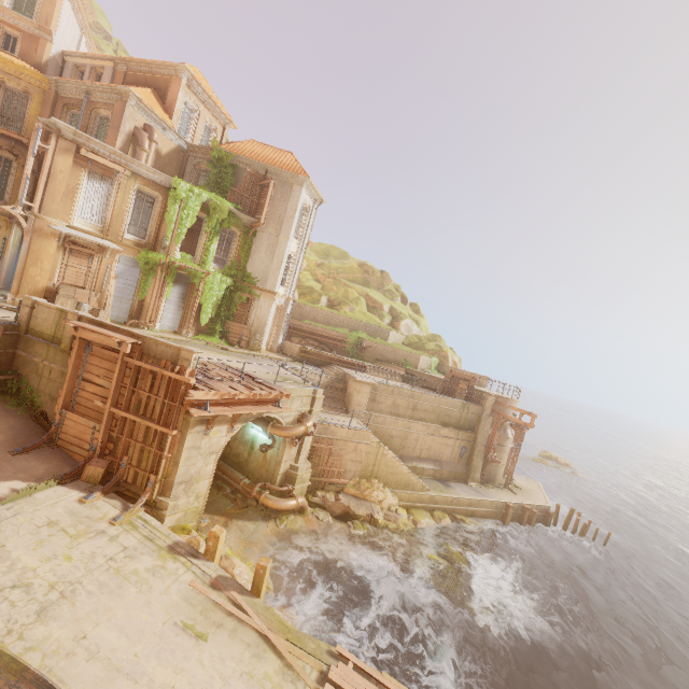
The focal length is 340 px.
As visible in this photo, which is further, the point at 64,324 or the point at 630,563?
the point at 630,563

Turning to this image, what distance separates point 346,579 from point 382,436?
964 cm

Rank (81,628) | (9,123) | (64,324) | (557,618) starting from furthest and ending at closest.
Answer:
(9,123)
(557,618)
(64,324)
(81,628)

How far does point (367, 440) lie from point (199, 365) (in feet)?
33.5

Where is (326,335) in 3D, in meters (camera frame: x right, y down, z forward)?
(-1.55, -0.80, 30.16)

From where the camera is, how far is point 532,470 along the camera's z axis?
150 feet

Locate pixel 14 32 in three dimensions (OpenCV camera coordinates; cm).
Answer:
(-2082, -1966, 2173)

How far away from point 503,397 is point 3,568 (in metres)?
28.1

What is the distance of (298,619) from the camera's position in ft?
39.2

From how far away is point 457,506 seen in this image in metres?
23.0

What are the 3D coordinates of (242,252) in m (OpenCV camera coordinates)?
(-7.21, -6.52, 24.41)

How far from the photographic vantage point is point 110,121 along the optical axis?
64.8 feet

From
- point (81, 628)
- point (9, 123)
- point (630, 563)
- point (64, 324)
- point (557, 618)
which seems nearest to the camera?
point (81, 628)

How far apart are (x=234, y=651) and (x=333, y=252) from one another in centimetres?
4366

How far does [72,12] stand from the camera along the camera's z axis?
80.4 feet

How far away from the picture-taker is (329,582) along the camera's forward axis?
583 inches

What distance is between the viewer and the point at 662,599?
22078mm

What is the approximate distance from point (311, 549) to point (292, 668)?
7.04m

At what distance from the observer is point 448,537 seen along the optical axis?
72.3 ft

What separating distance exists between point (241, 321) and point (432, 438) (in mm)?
16252

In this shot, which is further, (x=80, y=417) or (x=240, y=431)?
(x=240, y=431)

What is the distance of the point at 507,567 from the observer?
781 inches

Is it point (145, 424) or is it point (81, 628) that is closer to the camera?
point (81, 628)
